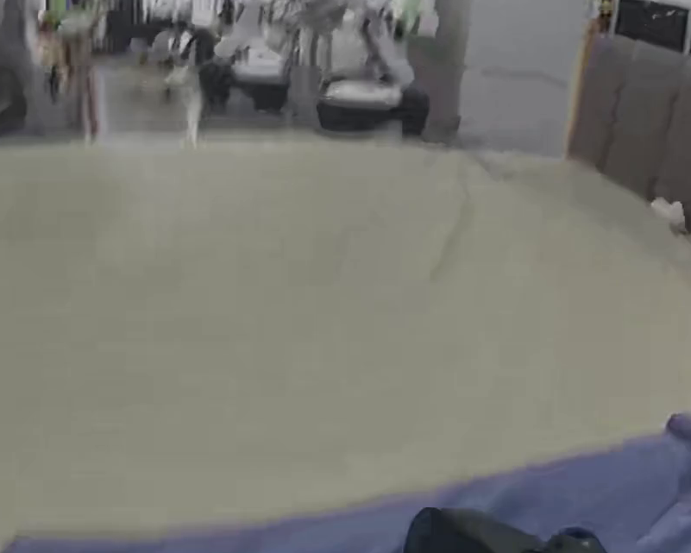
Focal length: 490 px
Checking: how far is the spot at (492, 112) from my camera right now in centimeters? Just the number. 327.6
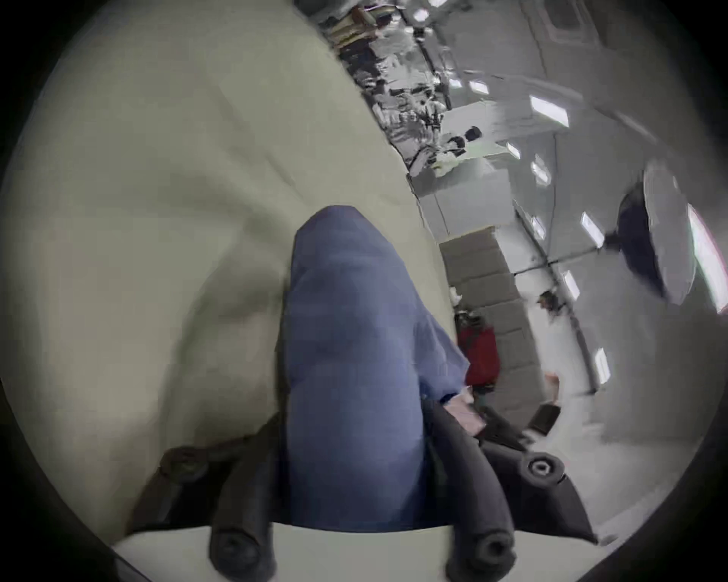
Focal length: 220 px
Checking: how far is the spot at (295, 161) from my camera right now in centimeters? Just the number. 13.6
